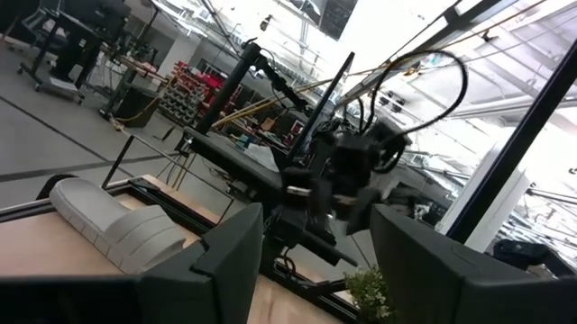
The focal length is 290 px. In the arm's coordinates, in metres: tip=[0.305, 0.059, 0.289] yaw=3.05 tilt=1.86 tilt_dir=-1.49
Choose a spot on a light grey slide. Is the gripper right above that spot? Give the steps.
Light grey slide: at (137, 237)
Spot straight below the gripper: below the image
Error right in the image ≈ -0.149 m
Error up in the image ≈ 0.286 m
Image right, in the arm's axes = (cos(yaw), sin(yaw)) = (cos(3.05), sin(3.05)) = (-0.996, 0.091)
Image up, in the arm's axes = (-sin(yaw), cos(yaw)) = (-0.091, -0.996)
Move = error right × image right + error up × image up = -0.149 × (-0.996, 0.091) + 0.286 × (-0.091, -0.996) = (0.122, -0.298) m
Goal = tip + move = (0.305, 0.059) + (0.122, -0.298) = (0.427, -0.239) m
Distance to move = √(0.122² + (-0.298)²) = 0.322 m
Lined up (within 0.02 m)? 0.322 ≥ 0.02, so no
